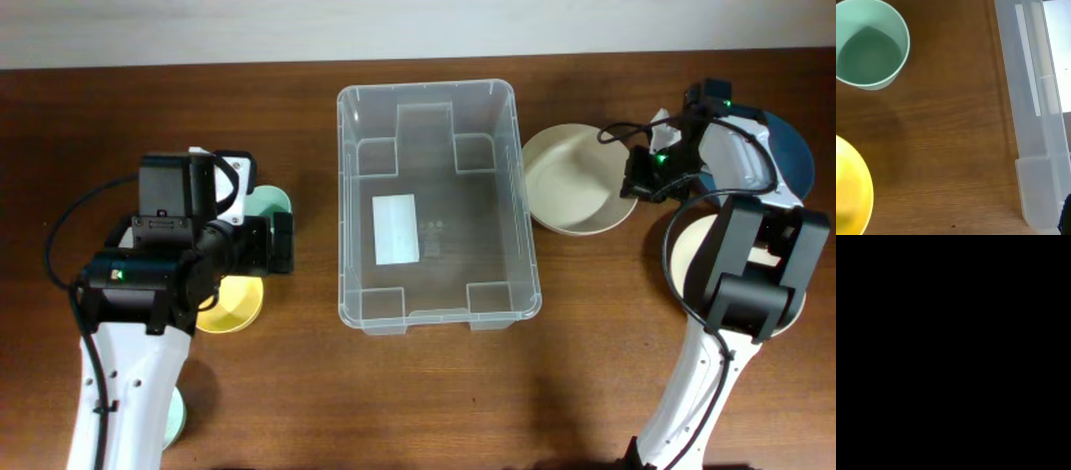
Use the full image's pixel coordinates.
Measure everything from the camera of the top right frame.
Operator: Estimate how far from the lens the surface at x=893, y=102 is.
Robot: Maybe 34.1 centimeters.
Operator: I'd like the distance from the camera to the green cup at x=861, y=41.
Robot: 33.4 centimeters, roughly.
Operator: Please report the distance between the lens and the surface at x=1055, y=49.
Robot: 36.6 centimeters, roughly.
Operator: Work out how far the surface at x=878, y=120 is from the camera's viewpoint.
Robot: 33.7 centimeters, roughly.
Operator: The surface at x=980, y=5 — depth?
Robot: I'd estimate 36.2 centimeters.
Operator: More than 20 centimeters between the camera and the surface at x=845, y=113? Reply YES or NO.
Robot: YES
